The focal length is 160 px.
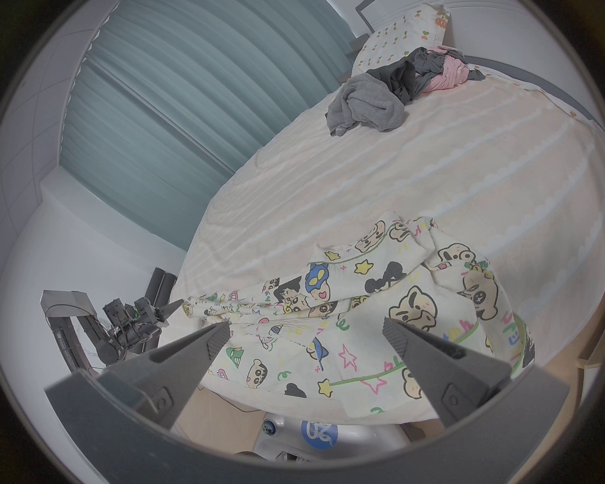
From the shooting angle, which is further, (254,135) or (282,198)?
(254,135)

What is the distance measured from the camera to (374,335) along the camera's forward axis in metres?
0.128

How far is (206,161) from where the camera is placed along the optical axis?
4.579 feet

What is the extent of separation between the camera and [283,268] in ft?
1.029

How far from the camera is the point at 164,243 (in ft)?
6.699

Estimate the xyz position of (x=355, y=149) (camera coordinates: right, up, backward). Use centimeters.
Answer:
(13.1, 22.9, -35.9)

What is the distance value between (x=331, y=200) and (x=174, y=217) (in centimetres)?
231.5

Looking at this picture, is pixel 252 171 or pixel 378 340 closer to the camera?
pixel 378 340

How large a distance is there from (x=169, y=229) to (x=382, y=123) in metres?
2.669

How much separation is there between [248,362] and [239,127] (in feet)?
5.499

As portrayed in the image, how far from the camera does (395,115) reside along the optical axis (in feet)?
0.904

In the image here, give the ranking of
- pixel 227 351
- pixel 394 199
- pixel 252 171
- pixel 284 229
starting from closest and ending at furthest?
pixel 394 199, pixel 227 351, pixel 284 229, pixel 252 171

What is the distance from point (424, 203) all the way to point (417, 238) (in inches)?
3.09

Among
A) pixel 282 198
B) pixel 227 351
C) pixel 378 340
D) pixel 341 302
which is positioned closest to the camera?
pixel 378 340

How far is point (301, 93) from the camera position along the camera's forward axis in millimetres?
1081

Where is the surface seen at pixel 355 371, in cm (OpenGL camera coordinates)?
(5.0, -12.0, -12.3)

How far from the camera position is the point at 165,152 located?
47.88 inches

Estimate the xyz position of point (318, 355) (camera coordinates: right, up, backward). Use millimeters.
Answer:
(18, -122, -155)

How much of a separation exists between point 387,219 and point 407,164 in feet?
0.453

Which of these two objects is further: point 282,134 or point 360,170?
point 282,134

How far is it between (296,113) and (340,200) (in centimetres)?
140.0

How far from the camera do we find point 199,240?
946mm

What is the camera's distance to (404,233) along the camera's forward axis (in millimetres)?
155
